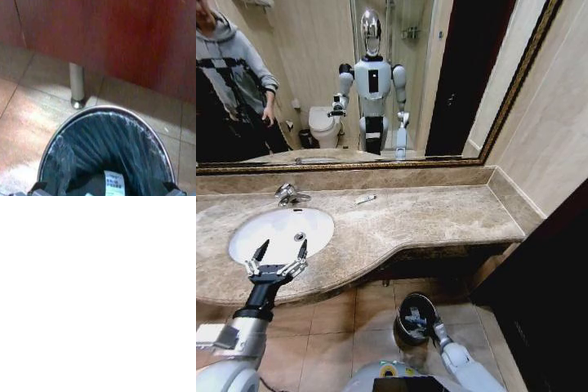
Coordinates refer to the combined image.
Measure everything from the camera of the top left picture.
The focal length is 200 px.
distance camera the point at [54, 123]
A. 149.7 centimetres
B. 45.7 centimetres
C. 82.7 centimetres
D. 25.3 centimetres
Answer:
C
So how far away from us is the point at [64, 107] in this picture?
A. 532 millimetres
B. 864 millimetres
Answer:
B
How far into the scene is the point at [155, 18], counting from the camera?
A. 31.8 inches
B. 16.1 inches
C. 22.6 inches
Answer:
B
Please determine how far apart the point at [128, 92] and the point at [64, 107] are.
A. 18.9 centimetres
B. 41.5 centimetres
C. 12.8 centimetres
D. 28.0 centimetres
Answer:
D
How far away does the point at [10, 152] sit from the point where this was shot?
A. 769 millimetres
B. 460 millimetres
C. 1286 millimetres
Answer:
A
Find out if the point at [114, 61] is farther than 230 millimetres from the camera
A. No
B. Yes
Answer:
B
